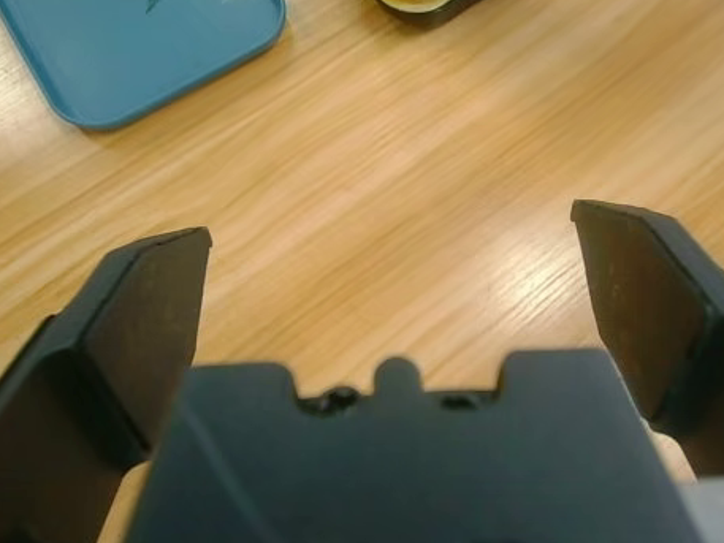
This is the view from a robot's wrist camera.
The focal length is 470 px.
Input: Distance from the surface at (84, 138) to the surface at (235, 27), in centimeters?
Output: 12.7 cm
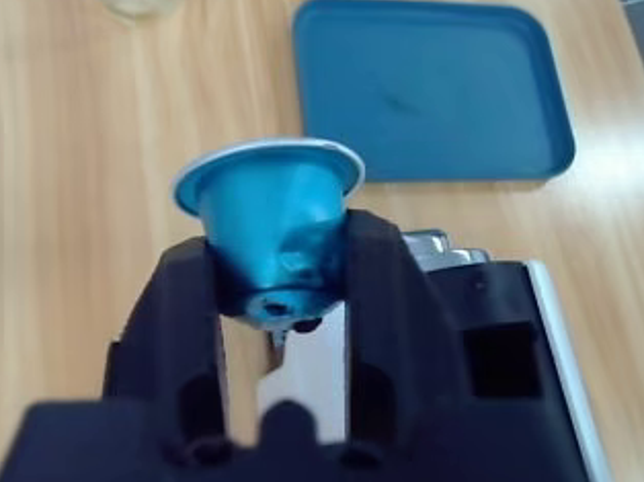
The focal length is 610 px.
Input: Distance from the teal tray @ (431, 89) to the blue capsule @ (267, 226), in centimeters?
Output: 45.0 cm
